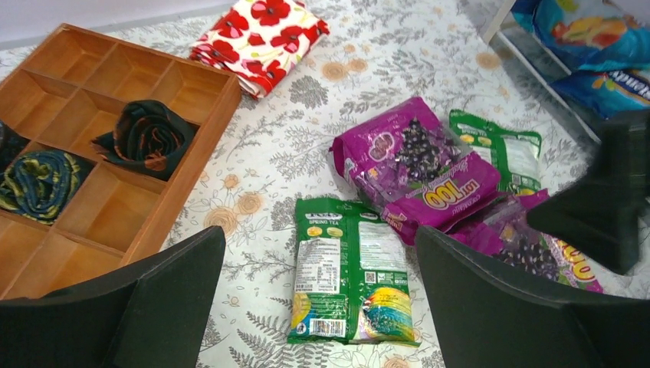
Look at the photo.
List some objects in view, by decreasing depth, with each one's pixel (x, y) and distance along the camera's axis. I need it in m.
1. red floral folded cloth: [260, 41]; 0.484 m
2. blue snack bag: [608, 94]; 0.448 m
3. blue snack bag: [591, 35]; 0.443 m
4. green snack bag: [515, 154]; 0.429 m
5. wooden compartment tray: [73, 88]; 0.415 m
6. dark rolled cloth: [149, 138]; 0.397 m
7. purple candy bag: [402, 162]; 0.384 m
8. dark rolled cloth: [11, 143]; 0.347 m
9. green snack bag: [351, 282]; 0.345 m
10. dark rolled cloth: [37, 185]; 0.337 m

